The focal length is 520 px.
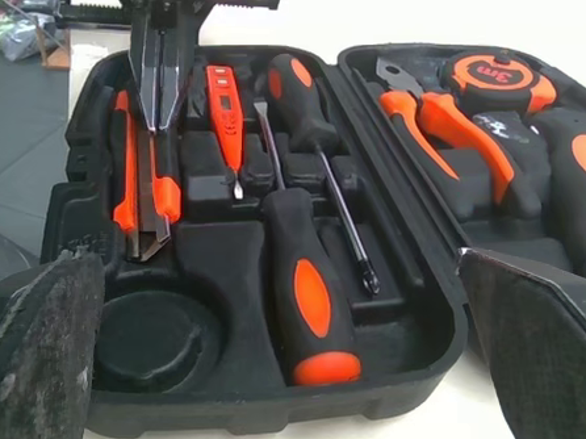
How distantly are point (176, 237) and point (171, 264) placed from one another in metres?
0.01

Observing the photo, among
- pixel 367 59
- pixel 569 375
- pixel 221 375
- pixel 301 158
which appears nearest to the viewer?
pixel 569 375

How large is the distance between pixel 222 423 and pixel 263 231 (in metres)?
0.08

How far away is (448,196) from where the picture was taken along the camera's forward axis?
236 millimetres

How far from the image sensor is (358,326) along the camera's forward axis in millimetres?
199

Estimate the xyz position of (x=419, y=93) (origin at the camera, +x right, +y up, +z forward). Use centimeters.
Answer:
(7.3, 7.4, 30.8)

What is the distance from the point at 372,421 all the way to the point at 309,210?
8.6 centimetres

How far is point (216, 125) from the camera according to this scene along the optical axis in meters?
0.27

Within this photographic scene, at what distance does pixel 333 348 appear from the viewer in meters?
0.17

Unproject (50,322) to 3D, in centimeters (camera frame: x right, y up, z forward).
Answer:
(-3.4, -1.5, 7.1)

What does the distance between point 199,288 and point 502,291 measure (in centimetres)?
12.3

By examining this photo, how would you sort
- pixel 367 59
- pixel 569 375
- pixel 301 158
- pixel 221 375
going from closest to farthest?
pixel 569 375
pixel 221 375
pixel 301 158
pixel 367 59

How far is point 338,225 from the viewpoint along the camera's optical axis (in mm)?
231

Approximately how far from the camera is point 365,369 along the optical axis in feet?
0.60

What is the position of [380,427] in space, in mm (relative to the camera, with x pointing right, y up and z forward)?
(29, -71, 178)

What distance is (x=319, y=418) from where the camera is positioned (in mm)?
168

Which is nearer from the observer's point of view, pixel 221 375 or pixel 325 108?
pixel 221 375

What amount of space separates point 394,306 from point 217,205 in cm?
8.6

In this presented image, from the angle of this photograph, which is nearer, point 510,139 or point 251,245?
point 251,245

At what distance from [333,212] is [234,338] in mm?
84

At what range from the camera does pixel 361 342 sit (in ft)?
0.64

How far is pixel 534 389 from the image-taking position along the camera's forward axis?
0.08m

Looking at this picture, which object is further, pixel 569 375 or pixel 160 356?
pixel 160 356
